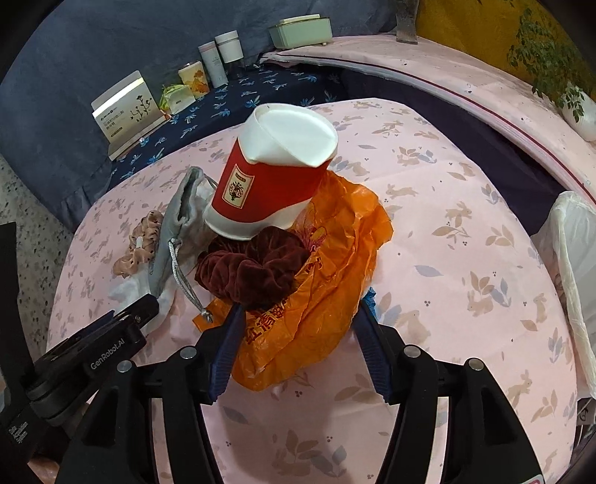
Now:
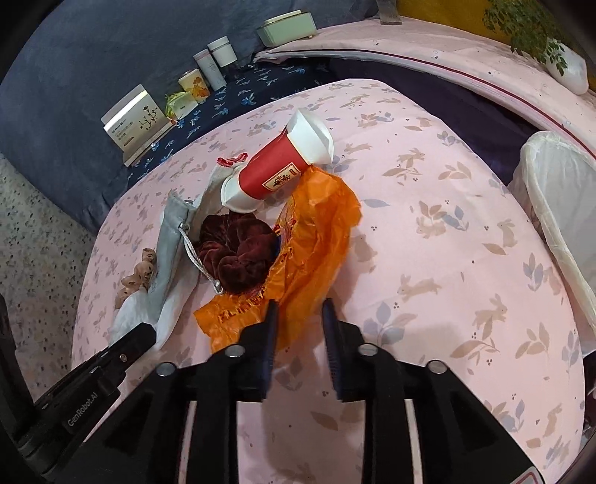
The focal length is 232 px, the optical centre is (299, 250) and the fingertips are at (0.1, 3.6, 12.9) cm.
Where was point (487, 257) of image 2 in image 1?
[523, 334]
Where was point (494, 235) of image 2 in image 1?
[530, 311]
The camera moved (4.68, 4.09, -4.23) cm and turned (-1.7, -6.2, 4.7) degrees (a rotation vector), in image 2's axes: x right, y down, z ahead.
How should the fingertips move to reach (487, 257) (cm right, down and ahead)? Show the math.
In image 1: (523, 334)
Lens distortion: too large to triangulate
Depth by eye: about 12.6 cm
Right of the camera: about 13.5 cm
Down from the camera: about 0.5 cm
From the fingertips = (right, down, depth) - fingertips = (13.5, 0.5, 12.6) - (0.1, 3.6, 12.9) = (13.4, -3.1, -0.3) cm
Between the fingers? no
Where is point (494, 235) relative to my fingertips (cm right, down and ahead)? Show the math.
In image 1: (530, 311)
Lens distortion: too large to triangulate
Depth by eye: about 13.0 cm
Right of the camera: about 14.9 cm
Down from the camera: about -1.1 cm
From the fingertips = (right, down, depth) - fingertips = (14.9, -1.1, 13.0) - (0.1, 3.6, 12.9) = (14.8, -4.7, 0.1) cm
Between the fingers? no
